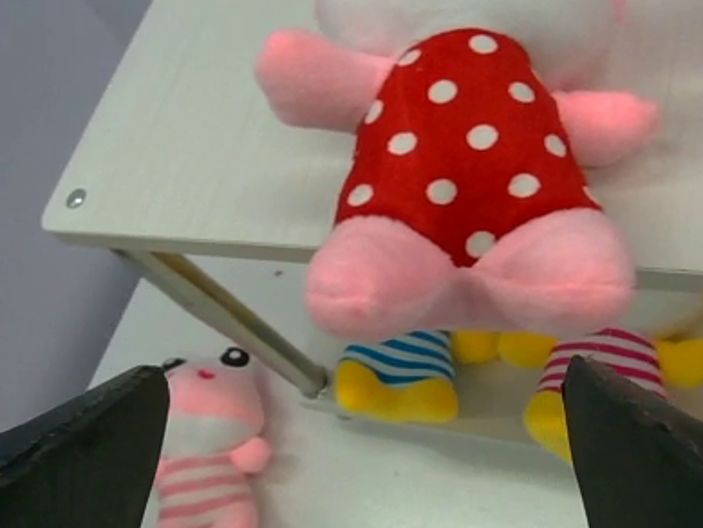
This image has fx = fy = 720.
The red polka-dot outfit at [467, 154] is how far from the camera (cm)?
Approximately 20.3 cm.
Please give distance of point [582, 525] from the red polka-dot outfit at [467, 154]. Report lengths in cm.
They're about 41.5 cm apart.
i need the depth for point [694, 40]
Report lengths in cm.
26.8 cm.
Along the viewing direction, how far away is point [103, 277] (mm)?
Estimated at 845 mm.
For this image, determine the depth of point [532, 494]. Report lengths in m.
It's about 0.547 m away.
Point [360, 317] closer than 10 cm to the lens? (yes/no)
No
